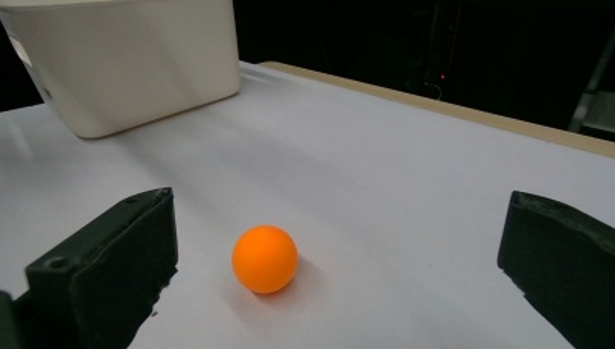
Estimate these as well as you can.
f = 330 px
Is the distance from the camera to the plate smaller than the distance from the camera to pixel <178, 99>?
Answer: no plate in this image
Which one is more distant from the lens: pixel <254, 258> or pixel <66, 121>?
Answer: pixel <66, 121>
